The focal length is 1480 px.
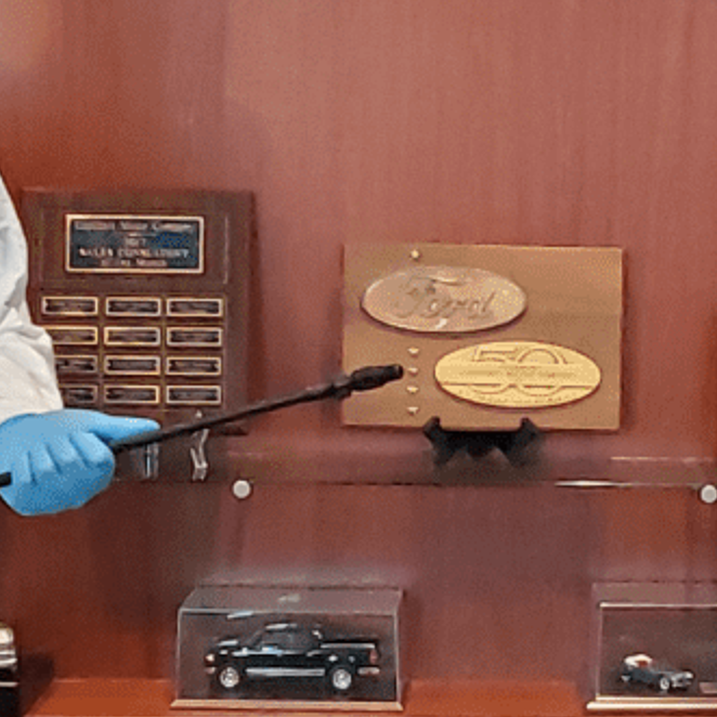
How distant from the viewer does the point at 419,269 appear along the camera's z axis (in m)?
2.14

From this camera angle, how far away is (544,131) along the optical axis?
7.06 feet

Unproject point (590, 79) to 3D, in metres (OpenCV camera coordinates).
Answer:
(0.34, -0.41, 2.14)

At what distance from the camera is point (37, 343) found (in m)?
1.52

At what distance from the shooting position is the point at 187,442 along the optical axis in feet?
6.74

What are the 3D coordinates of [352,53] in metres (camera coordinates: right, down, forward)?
(-0.01, -0.44, 2.14)

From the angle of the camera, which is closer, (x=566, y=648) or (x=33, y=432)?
(x=33, y=432)

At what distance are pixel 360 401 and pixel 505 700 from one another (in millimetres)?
474

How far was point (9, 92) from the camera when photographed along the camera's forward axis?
2132mm

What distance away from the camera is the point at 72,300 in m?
2.08

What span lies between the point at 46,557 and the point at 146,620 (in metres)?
0.18

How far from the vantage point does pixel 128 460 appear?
6.78ft

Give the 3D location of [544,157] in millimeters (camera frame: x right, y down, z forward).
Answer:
(272, -294, 2157)

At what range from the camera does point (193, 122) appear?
2143 mm

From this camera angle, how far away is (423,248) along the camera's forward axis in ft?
7.02

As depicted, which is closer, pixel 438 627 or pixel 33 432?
pixel 33 432

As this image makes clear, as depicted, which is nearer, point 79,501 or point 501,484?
point 79,501

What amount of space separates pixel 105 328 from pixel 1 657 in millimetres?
469

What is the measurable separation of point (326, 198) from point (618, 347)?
1.57ft

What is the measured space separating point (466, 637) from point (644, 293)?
0.58m

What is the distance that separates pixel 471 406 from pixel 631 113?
0.49 meters
